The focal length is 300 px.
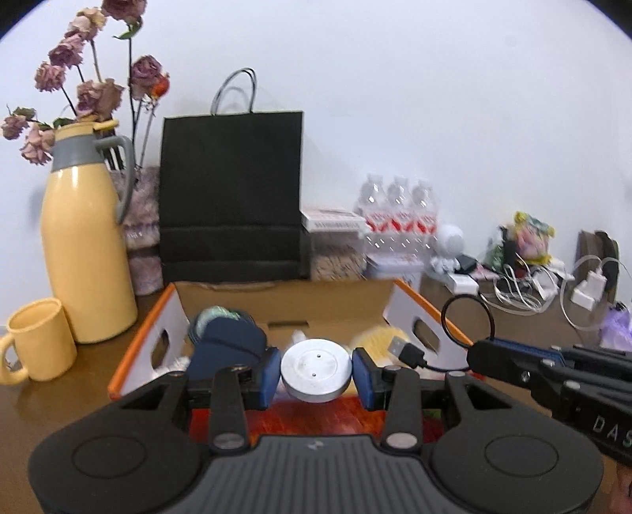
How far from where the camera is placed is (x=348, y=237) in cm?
50.1

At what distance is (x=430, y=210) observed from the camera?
1.993 ft

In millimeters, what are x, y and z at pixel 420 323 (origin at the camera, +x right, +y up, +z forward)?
(135, -48, 360)

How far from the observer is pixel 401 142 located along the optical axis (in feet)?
1.91

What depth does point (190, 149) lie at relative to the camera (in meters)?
0.43

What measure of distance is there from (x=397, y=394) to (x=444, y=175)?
2.226 ft

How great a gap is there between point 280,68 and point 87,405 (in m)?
0.65

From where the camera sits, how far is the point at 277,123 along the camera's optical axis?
0.43 meters

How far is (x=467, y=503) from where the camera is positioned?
3.6cm

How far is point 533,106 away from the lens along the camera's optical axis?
0.58 metres

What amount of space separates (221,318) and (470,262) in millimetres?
611

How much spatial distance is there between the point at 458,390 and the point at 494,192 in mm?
783

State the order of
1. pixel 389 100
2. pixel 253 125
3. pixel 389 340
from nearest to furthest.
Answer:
pixel 389 340 < pixel 253 125 < pixel 389 100

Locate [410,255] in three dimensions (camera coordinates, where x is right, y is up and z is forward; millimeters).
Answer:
(205, 66, 619)

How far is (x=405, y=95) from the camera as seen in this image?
53.7 cm

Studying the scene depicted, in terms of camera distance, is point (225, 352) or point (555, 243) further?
point (555, 243)

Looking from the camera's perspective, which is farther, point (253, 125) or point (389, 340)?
point (253, 125)
